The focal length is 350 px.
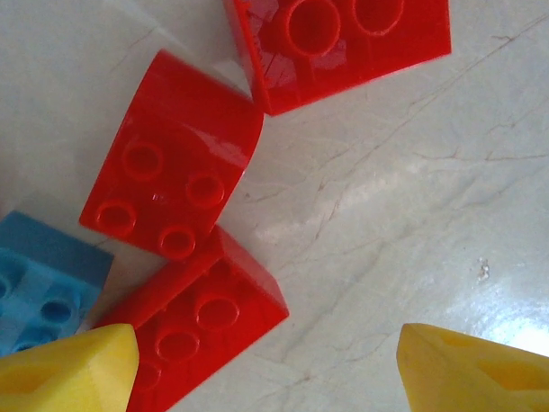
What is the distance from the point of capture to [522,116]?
4.99 inches

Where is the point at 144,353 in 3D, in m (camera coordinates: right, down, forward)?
(-0.039, 0.044, 0.103)

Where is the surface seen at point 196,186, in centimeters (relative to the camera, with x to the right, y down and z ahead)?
(-2.0, -0.5, 8.9)

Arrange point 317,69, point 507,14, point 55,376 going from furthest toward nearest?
point 507,14, point 317,69, point 55,376

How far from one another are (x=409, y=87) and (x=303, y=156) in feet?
0.132

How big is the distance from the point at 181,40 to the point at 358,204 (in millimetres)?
77

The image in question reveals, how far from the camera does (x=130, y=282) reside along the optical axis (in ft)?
0.383

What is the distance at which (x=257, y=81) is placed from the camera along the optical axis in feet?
0.271

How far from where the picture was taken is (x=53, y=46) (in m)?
0.087

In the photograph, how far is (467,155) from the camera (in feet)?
0.419

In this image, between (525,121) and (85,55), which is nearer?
(85,55)

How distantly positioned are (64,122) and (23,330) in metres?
0.058

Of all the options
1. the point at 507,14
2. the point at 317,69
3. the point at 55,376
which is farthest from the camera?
the point at 507,14

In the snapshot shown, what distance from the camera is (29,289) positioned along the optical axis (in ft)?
0.294

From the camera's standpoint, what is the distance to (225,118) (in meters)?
0.090

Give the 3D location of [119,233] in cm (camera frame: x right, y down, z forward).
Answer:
(-3.8, 0.7, 8.6)

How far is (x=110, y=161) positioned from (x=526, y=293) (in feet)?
0.600

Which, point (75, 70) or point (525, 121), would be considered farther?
point (525, 121)

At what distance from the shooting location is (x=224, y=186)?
9.1 centimetres

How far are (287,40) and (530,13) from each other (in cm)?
8.8

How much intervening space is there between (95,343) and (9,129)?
62mm

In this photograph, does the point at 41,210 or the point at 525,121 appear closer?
the point at 41,210

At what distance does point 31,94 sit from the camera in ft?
0.294
